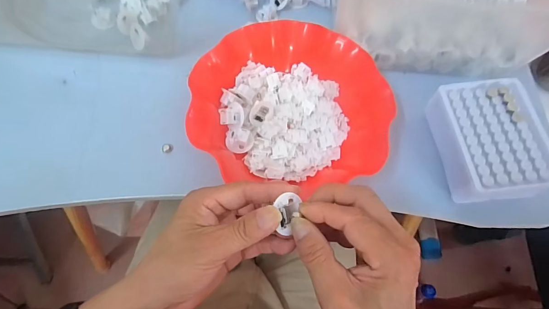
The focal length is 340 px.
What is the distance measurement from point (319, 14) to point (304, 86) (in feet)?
0.458

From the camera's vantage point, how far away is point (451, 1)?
47.0 centimetres

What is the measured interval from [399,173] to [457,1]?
0.820ft

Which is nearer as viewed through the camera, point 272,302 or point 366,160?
point 366,160

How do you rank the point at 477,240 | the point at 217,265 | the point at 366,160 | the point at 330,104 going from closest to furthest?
the point at 217,265 < the point at 366,160 < the point at 330,104 < the point at 477,240

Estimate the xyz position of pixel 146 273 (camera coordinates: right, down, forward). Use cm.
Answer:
(-9.3, 8.7, 23.9)

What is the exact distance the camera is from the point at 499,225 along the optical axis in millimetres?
409

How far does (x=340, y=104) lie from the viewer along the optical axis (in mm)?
436

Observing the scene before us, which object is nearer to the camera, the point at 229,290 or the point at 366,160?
the point at 366,160

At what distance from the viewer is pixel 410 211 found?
16.55 inches

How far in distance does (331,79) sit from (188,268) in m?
0.300

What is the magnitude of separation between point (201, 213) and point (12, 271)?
3.083 feet

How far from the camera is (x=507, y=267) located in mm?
1096

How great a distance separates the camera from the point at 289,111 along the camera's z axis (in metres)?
0.426

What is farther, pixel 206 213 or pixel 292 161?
pixel 292 161

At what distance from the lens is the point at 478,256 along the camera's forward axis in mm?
1176

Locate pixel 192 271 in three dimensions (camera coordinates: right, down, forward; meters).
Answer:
(-0.059, 0.084, 0.238)

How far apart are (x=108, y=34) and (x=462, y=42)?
467 millimetres

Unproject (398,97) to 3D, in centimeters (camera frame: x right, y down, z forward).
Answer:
(16.8, -7.7, 46.7)

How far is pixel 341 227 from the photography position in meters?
0.240

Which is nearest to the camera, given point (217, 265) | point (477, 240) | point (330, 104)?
point (217, 265)

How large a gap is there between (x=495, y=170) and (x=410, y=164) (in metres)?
0.092

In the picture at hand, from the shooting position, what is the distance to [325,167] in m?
0.398
